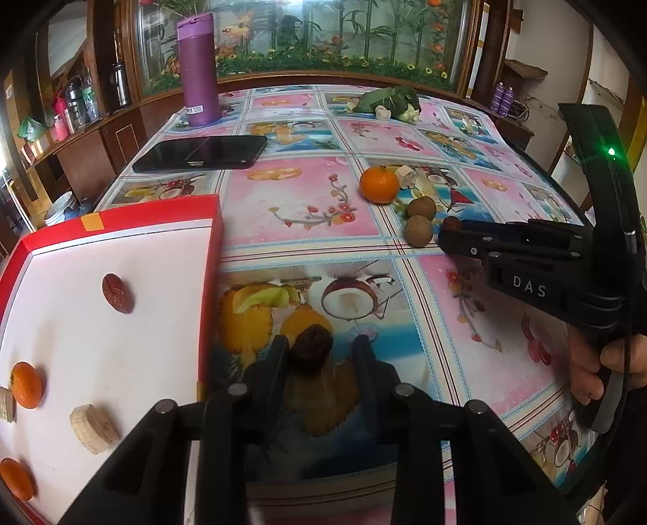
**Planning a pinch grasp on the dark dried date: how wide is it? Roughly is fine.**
2 centimeters.

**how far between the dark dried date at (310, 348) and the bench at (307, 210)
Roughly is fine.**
12 centimeters.

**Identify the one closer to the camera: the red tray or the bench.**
The red tray.

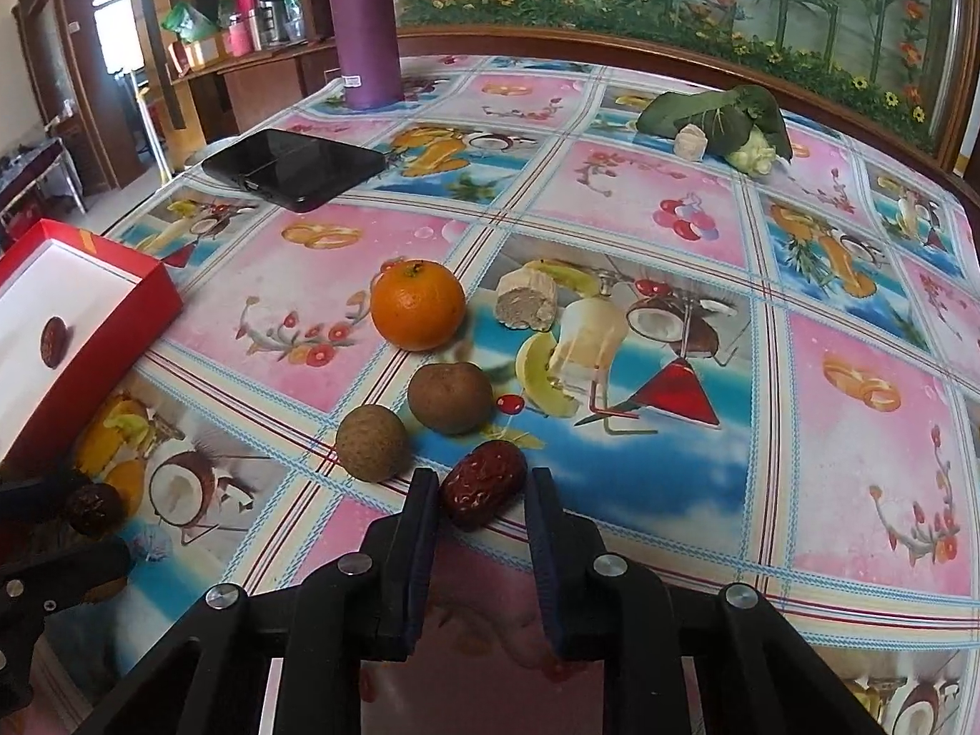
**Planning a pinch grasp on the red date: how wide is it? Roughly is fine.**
2 centimeters.

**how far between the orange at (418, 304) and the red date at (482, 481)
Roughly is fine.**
7 centimeters.

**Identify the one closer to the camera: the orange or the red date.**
The red date.

